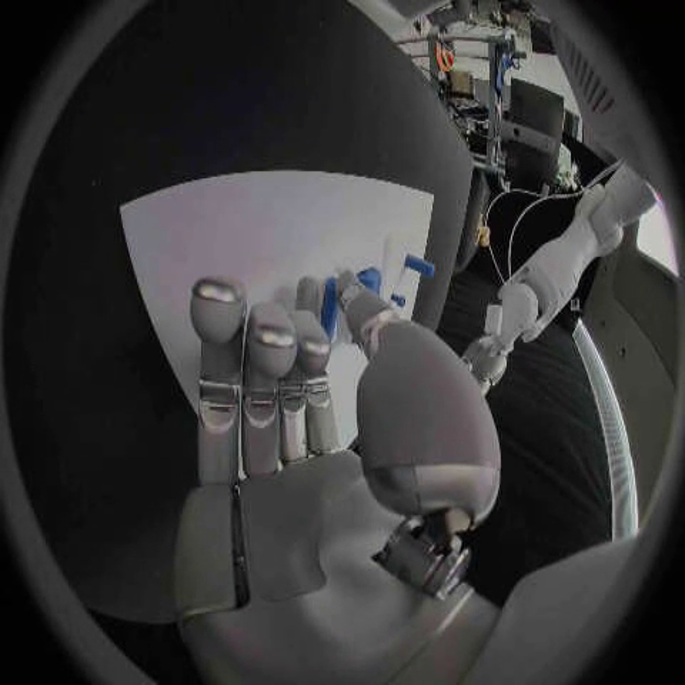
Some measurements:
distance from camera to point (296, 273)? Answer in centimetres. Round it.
The z-distance from the camera to point (296, 273) is 14 cm.
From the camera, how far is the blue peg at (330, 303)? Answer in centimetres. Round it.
The camera is separated from the blue peg at (330, 303) by 14 cm.
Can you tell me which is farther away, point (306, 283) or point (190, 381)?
Between point (190, 381) and point (306, 283), the one that lies farther from the camera is point (306, 283).
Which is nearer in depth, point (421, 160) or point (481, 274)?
Of the two, point (421, 160) and point (481, 274), the one nearest the camera is point (421, 160).
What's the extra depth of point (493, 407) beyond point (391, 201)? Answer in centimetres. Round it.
In this image, point (493, 407) is behind point (391, 201) by roughly 77 cm.
